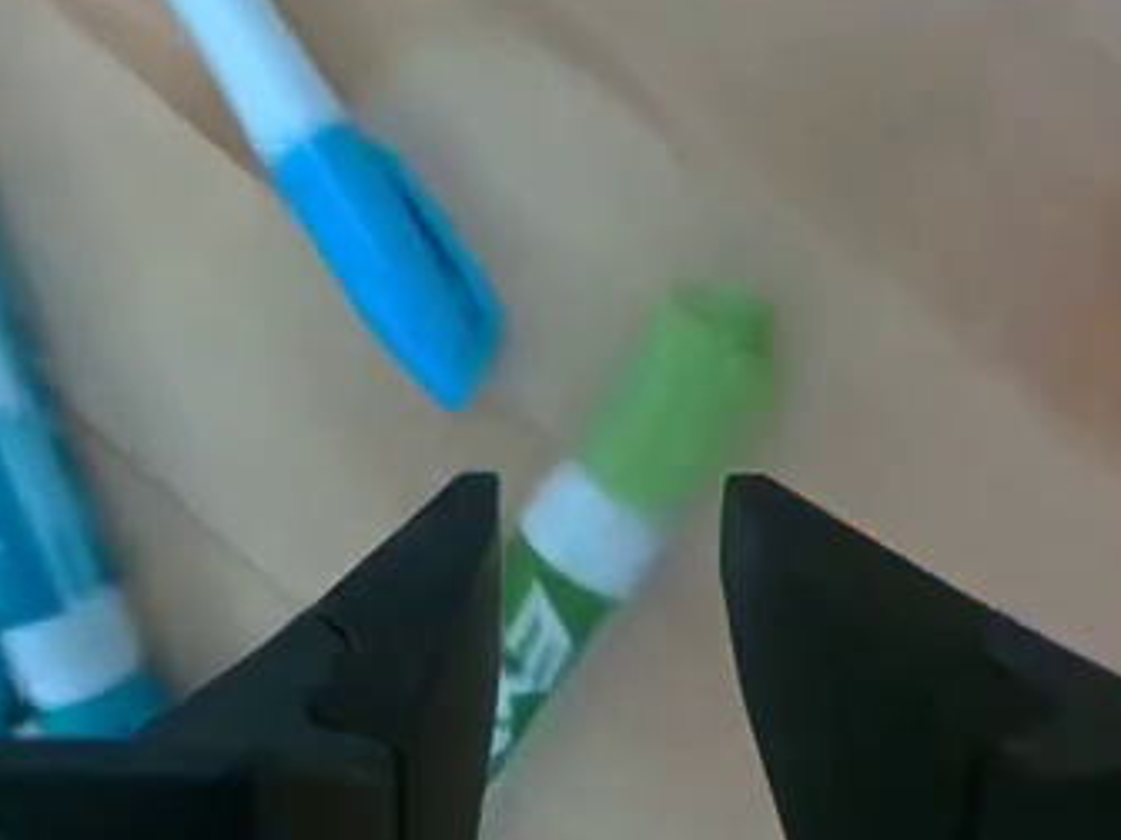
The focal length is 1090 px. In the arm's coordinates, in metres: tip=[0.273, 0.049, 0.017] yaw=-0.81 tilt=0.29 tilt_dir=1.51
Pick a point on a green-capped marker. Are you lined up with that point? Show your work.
Green-capped marker: pixel (630, 470)
Where the gripper would land: (629, 458)
Error right in the picture ≈ 0.000 m
Error up in the picture ≈ -0.001 m
Picture right, in the arm's axes = (cos(yaw), sin(yaw)) = (cos(-0.81), sin(-0.81)) = (0.689, -0.724)
Picture up, in the arm's axes = (-sin(yaw), cos(yaw)) = (0.724, 0.689)
Move = error right × picture right + error up × picture up = 0.000 × (0.689, -0.724) + (-0.001) × (0.724, 0.689) = (-0.001, -0.001) m
Target = tip + move = (0.273, 0.049) + (-0.001, -0.001) = (0.272, 0.048) m
Distance to move = √((-0.001)² + (-0.001)²) = 0.001 m
Lined up (within 0.02 m)? 0.001 < 0.02, so yes
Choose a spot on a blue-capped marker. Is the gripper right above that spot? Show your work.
Blue-capped marker: pixel (312, 185)
Where the gripper would land: (629, 458)
Error right in the picture ≈ -0.039 m
Error up in the picture ≈ 0.032 m
Picture right, in the arm's axes = (cos(yaw), sin(yaw)) = (cos(-0.81), sin(-0.81)) = (0.689, -0.724)
Picture up, in the arm's axes = (-sin(yaw), cos(yaw)) = (0.724, 0.689)
Move = error right × picture right + error up × picture up = -0.039 × (0.689, -0.724) + 0.032 × (0.724, 0.689) = (-0.004, 0.050) m
Target = tip + move = (0.273, 0.049) + (-0.004, 0.050) = (0.269, 0.099) m
Distance to move = √((-0.004)² + 0.050²) = 0.050 m
Lined up (within 0.02 m)? 0.050 ≥ 0.02, so no
